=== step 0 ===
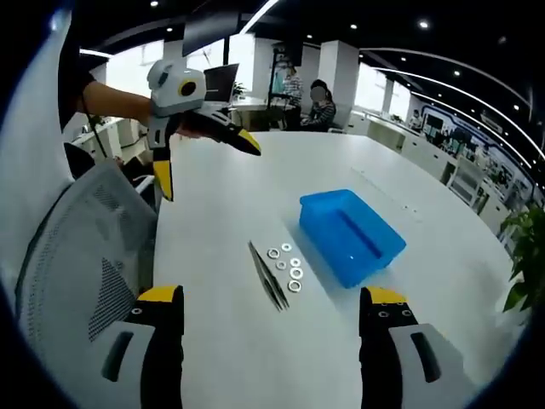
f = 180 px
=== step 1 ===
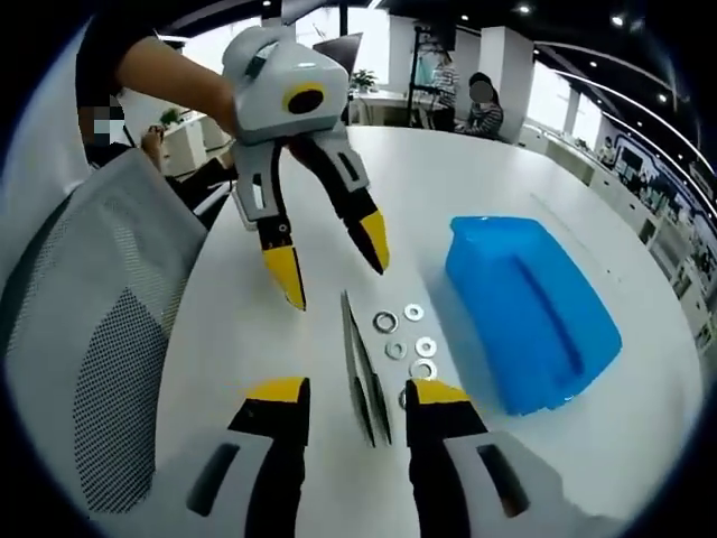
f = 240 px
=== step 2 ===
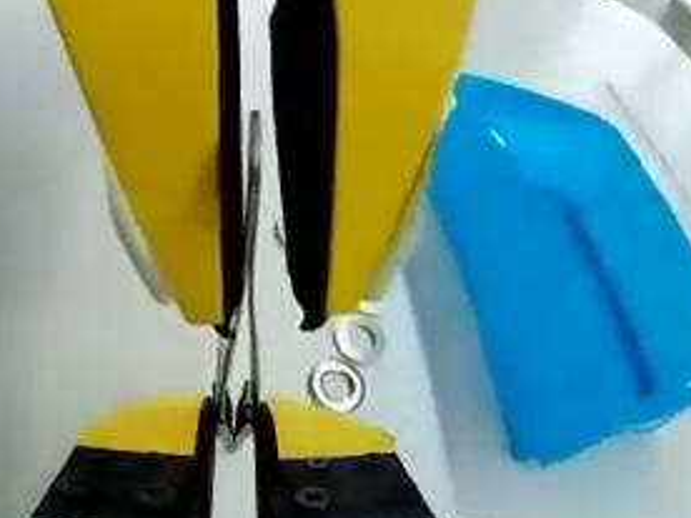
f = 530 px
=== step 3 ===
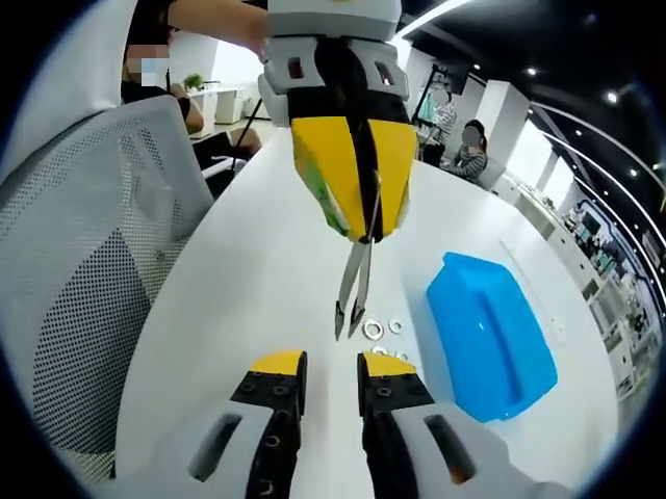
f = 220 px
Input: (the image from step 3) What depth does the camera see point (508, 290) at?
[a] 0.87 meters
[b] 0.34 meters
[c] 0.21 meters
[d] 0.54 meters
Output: c
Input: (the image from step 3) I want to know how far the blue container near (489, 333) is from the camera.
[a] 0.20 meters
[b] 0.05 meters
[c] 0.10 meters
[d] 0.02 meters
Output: a
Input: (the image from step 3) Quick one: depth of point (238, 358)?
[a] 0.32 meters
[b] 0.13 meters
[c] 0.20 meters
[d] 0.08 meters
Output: b
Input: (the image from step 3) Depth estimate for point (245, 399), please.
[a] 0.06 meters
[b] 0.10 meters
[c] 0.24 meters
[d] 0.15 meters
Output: a
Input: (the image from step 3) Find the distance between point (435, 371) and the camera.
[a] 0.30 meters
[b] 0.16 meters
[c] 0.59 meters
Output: b
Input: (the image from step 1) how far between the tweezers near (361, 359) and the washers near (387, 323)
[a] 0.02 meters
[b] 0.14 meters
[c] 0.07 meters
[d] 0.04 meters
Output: d
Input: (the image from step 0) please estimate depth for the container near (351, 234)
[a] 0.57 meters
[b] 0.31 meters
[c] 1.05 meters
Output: b
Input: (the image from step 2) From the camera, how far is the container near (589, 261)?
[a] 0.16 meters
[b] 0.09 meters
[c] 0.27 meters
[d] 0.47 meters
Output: c
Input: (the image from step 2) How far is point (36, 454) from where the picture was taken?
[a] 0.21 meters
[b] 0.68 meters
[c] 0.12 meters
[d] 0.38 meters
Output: c
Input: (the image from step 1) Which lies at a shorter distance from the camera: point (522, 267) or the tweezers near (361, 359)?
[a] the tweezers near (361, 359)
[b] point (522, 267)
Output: a
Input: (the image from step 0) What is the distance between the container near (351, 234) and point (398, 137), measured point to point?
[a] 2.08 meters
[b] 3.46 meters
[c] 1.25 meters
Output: b
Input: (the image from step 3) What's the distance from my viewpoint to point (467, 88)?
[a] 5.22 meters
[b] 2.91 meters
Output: b
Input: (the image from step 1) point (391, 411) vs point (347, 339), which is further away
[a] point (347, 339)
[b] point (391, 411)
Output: a
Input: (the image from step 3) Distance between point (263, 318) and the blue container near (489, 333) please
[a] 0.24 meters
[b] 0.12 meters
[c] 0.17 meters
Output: a
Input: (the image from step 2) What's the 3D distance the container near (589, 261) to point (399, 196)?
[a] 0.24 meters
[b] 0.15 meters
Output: a
